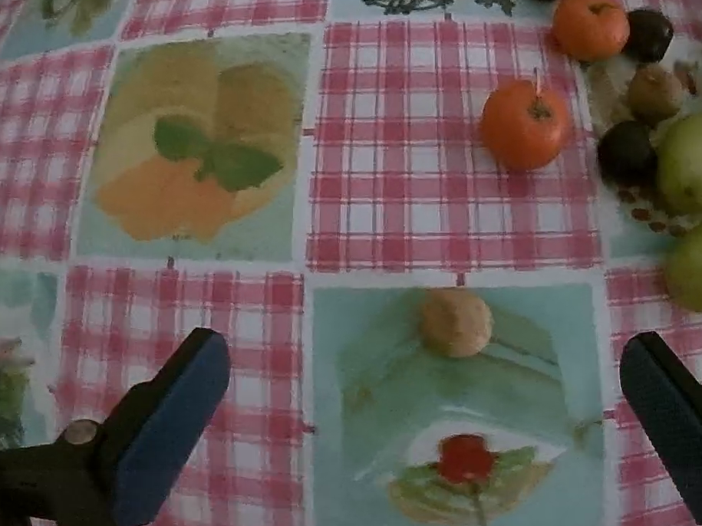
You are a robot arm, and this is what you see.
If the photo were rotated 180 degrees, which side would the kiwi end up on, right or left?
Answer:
left
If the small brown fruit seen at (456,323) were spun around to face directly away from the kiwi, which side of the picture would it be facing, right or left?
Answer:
left
